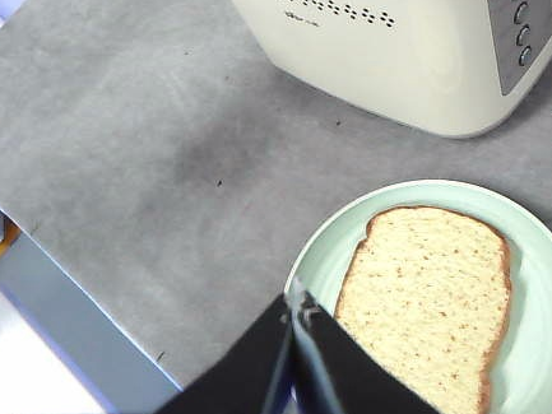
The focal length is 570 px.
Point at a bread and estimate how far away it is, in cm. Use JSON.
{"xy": [426, 293], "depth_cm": 38.6}
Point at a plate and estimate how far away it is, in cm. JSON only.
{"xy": [536, 373], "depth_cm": 35.5}
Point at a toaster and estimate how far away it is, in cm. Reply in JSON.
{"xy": [417, 7], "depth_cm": 32.1}
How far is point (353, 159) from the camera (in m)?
0.48
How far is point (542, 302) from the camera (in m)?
0.37
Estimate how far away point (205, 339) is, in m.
0.46
